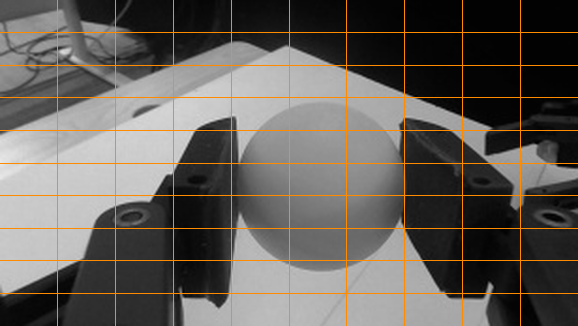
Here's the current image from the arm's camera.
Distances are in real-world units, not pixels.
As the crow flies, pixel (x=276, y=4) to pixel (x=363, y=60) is sixteen inches.
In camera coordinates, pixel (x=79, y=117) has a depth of nineteen inches.
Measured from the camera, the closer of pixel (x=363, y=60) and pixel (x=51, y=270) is pixel (x=51, y=270).
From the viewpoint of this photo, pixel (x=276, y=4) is sixty inches away.
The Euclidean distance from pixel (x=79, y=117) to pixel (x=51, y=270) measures ten inches.
